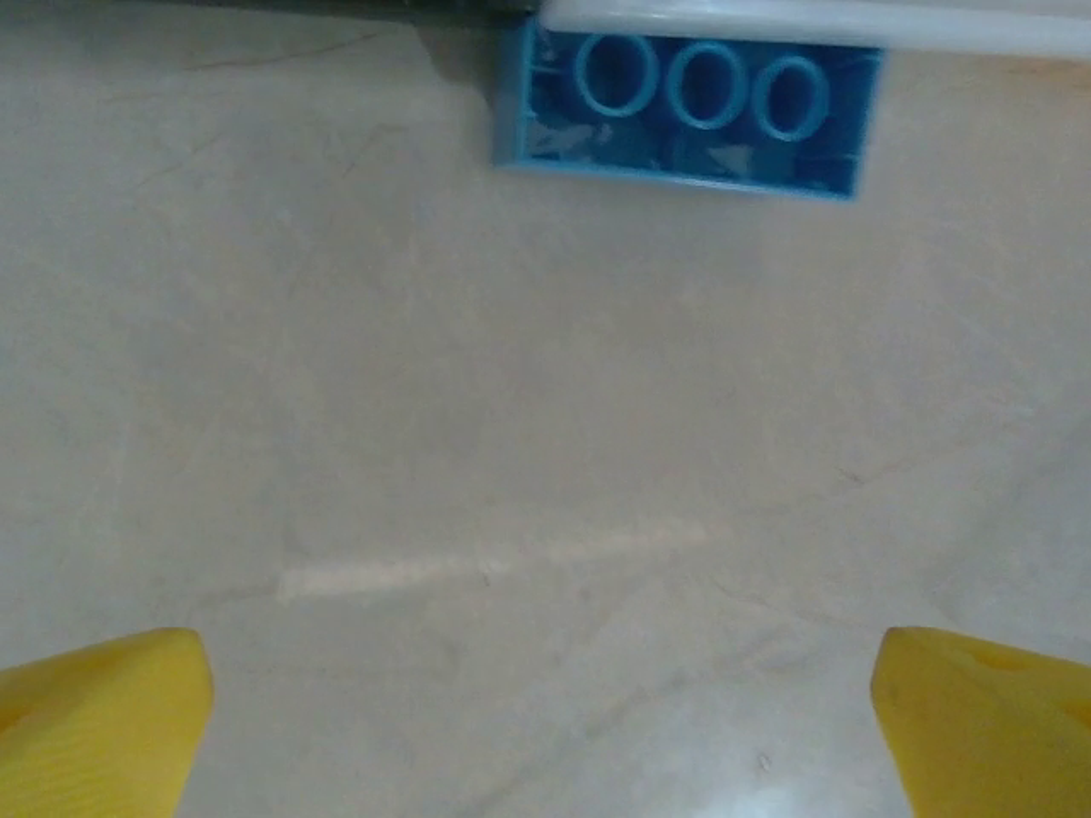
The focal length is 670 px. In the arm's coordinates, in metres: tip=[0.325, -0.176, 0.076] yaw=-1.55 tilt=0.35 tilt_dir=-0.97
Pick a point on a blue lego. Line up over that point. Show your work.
Blue lego: pixel (767, 118)
Where the gripper would land: (463, 510)
Error right in the image: about 0.052 m
Error up in the image: about 0.076 m
Image right, in the arm's axes = (cos(yaw), sin(yaw)) = (cos(-1.55), sin(-1.55)) = (0.021, -1.000)
Image up, in the arm's axes = (-sin(yaw), cos(yaw)) = (1.000, 0.021)
Move = error right * image right + error up * image up = 0.052 * (0.021, -1.000) + 0.076 * (1.000, 0.021) = (0.077, -0.050) m
Target = tip + move = (0.325, -0.176) + (0.077, -0.050) = (0.402, -0.226) m
Distance to move = sqrt(0.077^2 + (-0.050)^2) = 0.092 m
Already lined up (within 0.02 m)? 0.092 >= 0.02, so no
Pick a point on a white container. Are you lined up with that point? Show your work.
White container: pixel (986, 26)
Where the gripper would land: (463, 510)
Error right in the image: about 0.081 m
Error up in the image: about 0.089 m
Image right, in the arm's axes = (cos(yaw), sin(yaw)) = (cos(-1.55), sin(-1.55)) = (0.021, -1.000)
Image up, in the arm's axes = (-sin(yaw), cos(yaw)) = (1.000, 0.021)
Move = error right * image right + error up * image up = 0.081 * (0.021, -1.000) + 0.089 * (1.000, 0.021) = (0.091, -0.079) m
Target = tip + move = (0.325, -0.176) + (0.091, -0.079) = (0.416, -0.255) m
Distance to move = sqrt(0.091^2 + (-0.079)^2) = 0.121 m
Lined up (within 0.02 m)? 0.121 >= 0.02, so no
